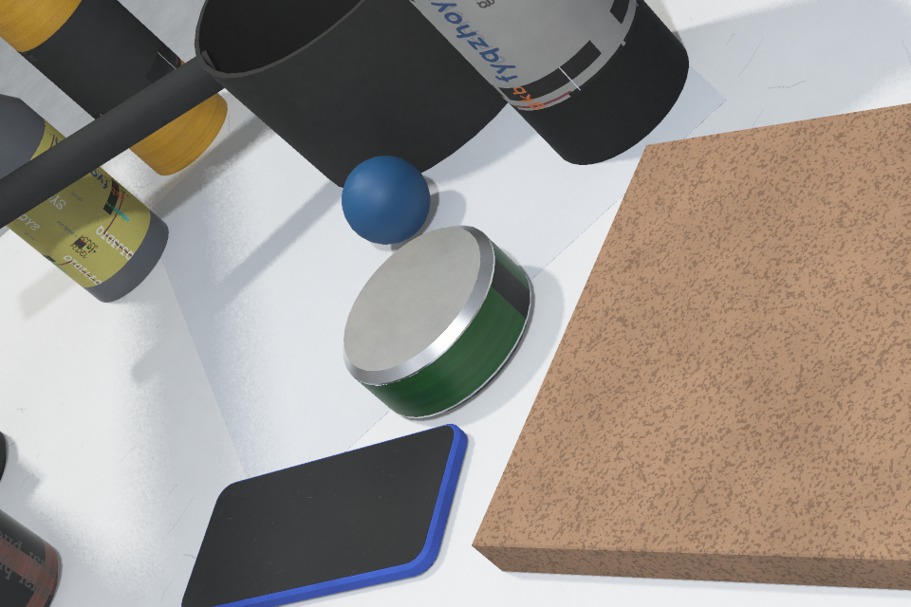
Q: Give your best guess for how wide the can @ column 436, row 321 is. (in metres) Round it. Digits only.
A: 0.08
